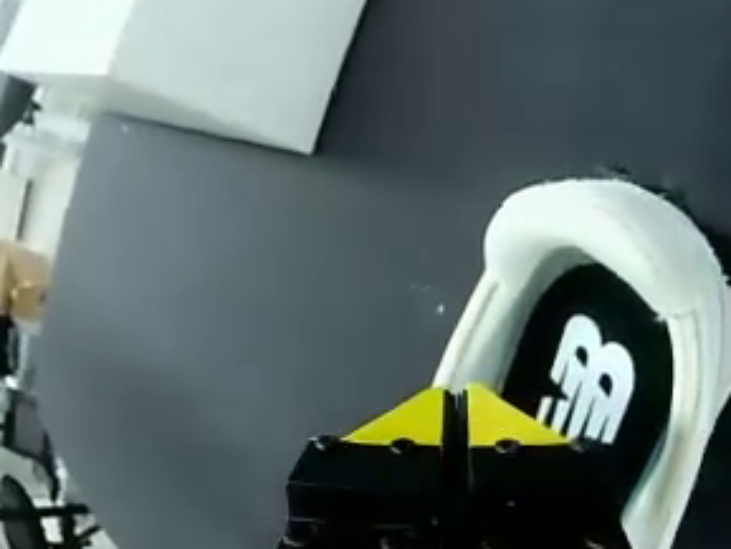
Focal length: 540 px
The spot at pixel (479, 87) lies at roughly twenty-five centimetres from the camera.
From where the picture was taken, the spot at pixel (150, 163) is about forty-four centimetres away.
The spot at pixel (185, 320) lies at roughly thirty-eight centimetres from the camera.
